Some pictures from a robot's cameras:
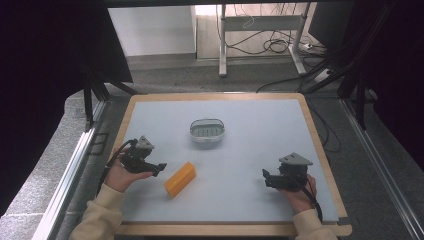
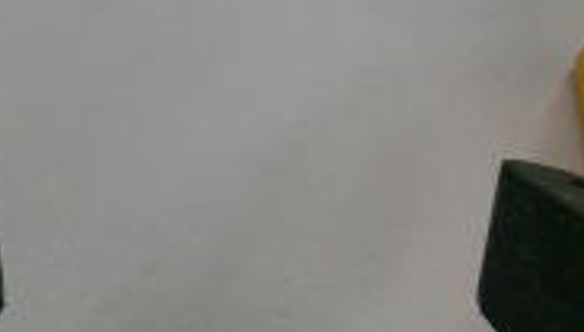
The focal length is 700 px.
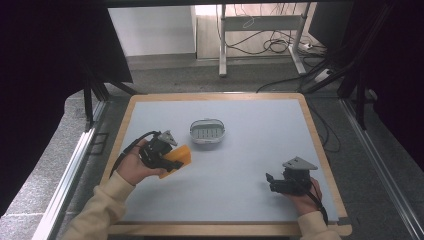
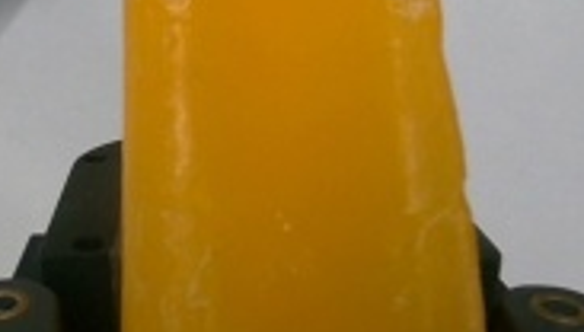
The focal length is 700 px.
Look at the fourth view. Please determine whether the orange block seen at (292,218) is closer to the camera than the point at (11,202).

yes

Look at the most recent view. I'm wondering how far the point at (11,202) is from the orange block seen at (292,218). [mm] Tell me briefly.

Around 157 mm.

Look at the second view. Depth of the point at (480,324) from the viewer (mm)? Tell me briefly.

Estimated at 163 mm.

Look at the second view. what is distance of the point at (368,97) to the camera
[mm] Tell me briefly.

182 mm, roughly.

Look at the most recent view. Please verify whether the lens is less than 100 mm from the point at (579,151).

no

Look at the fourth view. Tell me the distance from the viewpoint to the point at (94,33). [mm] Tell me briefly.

Somewhere near 224 mm.

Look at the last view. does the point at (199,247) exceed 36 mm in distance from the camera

yes

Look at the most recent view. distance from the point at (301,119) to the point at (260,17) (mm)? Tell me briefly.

Estimated: 13 mm.

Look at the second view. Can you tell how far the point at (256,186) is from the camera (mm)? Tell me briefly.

170 mm, roughly.

